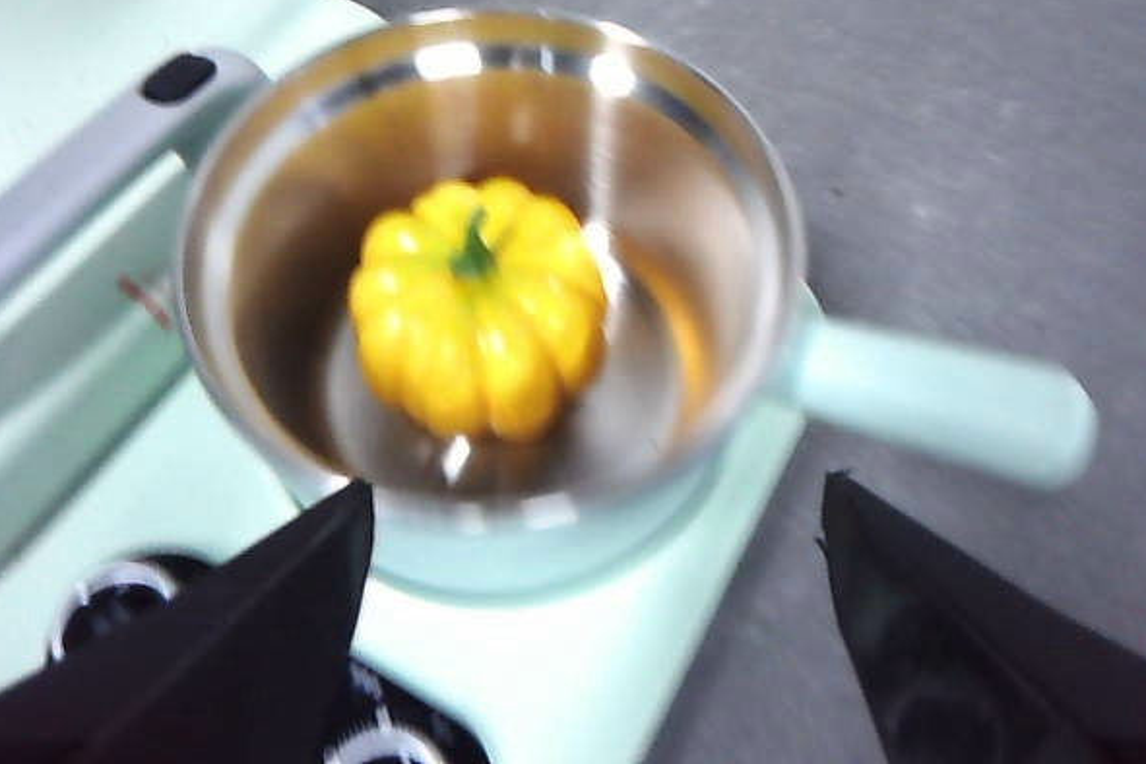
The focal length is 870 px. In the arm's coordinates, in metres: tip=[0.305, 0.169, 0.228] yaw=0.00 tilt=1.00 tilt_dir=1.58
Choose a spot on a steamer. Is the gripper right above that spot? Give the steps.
Steamer: at (522, 540)
Where the gripper would land: (598, 714)
Offset right in the image ~ -0.016 m
Offset up in the image ~ 0.020 m
Image right, in the arm's axes = (cos(yaw), sin(yaw)) = (cos(0.00), sin(0.00)) = (1.000, 0.000)
Image up, in the arm's axes = (-sin(yaw), cos(yaw)) = (0.000, 1.000)
Move = offset right * image right + offset up * image up = -0.016 * (1.000, 0.000) + 0.020 * (0.000, 1.000) = (-0.016, 0.020) m
Target = tip + move = (0.305, 0.169) + (-0.016, 0.020) = (0.289, 0.189) m
Distance to move = sqrt((-0.016)**2 + 0.020**2) = 0.026 m
Lined up (within 0.02 m)? 0.026 >= 0.02, so no
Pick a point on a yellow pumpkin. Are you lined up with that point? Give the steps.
Yellow pumpkin: at (477, 303)
Where the gripper would land: (598, 714)
Offset right in the image ~ -0.035 m
Offset up in the image ~ 0.096 m
Image right, in the arm's axes = (cos(yaw), sin(yaw)) = (cos(0.00), sin(0.00)) = (1.000, 0.000)
Image up, in the arm's axes = (-sin(yaw), cos(yaw)) = (0.000, 1.000)
Move = offset right * image right + offset up * image up = -0.035 * (1.000, 0.000) + 0.096 * (0.000, 1.000) = (-0.035, 0.096) m
Target = tip + move = (0.305, 0.169) + (-0.035, 0.096) = (0.270, 0.265) m
Distance to move = sqrt((-0.035)**2 + 0.096**2) = 0.102 m
Lined up (within 0.02 m)? 0.102 >= 0.02, so no
